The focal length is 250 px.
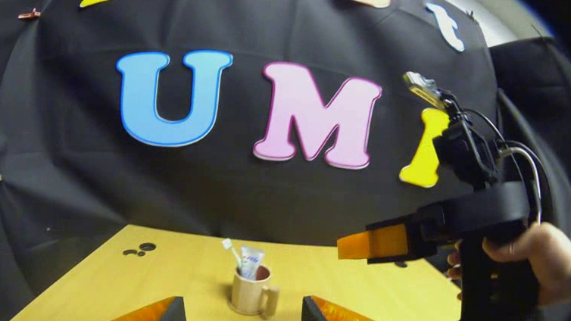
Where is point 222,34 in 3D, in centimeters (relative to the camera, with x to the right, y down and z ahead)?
(-15.6, -41.1, 58.4)

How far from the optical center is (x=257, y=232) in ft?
2.54

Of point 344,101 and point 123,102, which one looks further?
point 344,101

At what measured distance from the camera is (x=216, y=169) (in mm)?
669

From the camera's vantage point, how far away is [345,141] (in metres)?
0.71

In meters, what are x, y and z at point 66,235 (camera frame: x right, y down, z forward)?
(-0.712, 0.250, 0.515)

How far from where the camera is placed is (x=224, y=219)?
0.73 metres

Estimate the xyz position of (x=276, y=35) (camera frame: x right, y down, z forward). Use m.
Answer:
(-0.010, -0.410, 0.617)

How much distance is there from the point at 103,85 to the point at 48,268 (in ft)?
2.30

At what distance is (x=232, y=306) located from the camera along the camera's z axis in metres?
0.41

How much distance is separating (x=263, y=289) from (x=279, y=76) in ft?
1.95

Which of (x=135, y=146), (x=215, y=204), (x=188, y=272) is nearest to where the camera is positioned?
(x=188, y=272)

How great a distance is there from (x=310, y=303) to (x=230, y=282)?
45.9 cm

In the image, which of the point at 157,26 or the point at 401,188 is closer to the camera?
the point at 157,26

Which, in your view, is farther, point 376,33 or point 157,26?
point 376,33

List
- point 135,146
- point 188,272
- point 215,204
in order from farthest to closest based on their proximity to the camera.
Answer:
point 215,204, point 135,146, point 188,272

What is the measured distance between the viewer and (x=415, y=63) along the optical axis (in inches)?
26.89

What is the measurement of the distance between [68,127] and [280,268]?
2.636 ft

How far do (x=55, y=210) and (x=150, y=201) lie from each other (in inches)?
13.47

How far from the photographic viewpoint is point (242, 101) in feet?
2.09

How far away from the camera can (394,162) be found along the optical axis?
0.75m

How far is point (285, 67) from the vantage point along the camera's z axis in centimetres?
64.1

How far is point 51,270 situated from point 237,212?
27.81 inches
